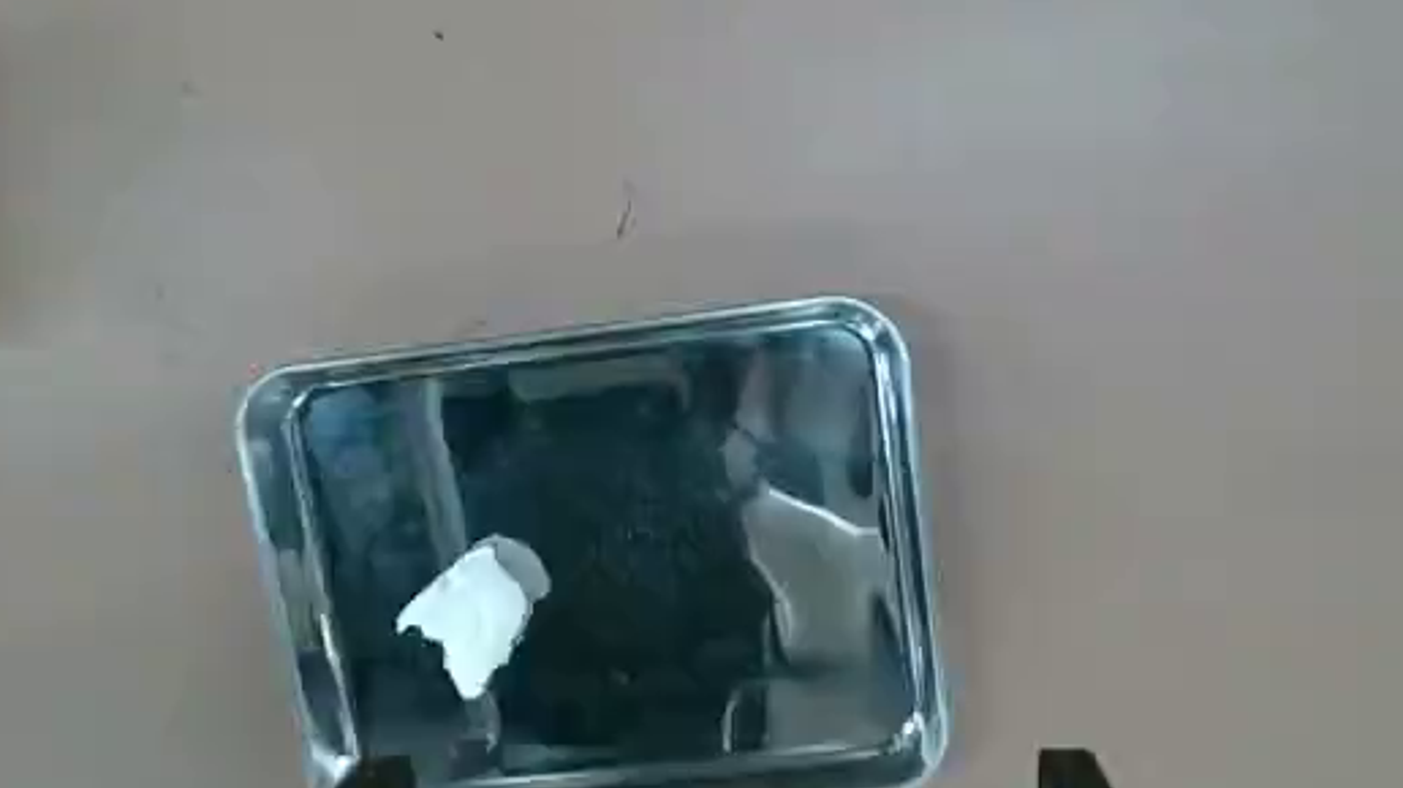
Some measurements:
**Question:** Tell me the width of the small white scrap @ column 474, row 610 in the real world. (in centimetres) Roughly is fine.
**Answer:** Roughly 4 centimetres.

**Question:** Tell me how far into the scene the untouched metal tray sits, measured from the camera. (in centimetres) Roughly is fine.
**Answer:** Roughly 41 centimetres.

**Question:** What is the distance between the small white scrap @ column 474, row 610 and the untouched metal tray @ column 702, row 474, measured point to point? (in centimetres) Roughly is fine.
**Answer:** Roughly 11 centimetres.

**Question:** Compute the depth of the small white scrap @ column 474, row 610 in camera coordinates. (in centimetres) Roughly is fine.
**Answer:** Roughly 43 centimetres.

